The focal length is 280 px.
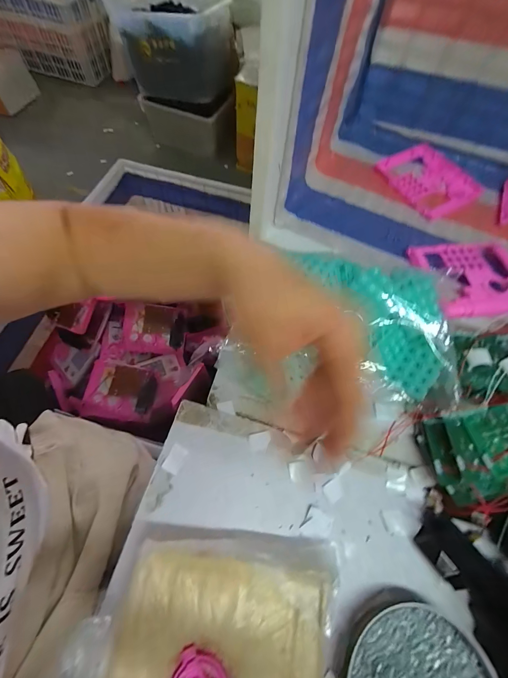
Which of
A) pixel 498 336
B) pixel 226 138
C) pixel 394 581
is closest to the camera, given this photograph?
pixel 394 581

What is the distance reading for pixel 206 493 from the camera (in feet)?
1.037

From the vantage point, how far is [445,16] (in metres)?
0.451

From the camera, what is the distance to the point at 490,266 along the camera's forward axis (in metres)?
0.431

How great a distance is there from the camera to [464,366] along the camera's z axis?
13.90 inches

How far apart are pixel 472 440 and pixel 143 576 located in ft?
1.188

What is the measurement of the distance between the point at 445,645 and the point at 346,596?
0.095 metres

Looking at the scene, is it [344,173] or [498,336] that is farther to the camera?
[344,173]

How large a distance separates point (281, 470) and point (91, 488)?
0.257 m

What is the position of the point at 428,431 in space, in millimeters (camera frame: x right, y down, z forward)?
(207, 110, 331)

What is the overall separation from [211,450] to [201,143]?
181.2 cm

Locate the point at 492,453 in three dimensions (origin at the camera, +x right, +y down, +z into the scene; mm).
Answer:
(257, 123, 299)

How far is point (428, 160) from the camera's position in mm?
566

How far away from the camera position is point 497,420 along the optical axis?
0.313 m

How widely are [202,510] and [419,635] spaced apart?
9.42 inches

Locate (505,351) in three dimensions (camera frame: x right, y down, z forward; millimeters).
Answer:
(319, 16, 352)

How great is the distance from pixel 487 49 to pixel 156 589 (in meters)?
0.878

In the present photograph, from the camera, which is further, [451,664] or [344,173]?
[344,173]

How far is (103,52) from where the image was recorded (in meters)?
1.780

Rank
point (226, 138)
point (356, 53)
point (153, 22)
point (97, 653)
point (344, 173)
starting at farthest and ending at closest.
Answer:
point (226, 138), point (153, 22), point (344, 173), point (356, 53), point (97, 653)

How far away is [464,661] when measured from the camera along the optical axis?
25.6 cm

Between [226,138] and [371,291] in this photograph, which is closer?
[371,291]

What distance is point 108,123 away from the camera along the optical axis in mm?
1754
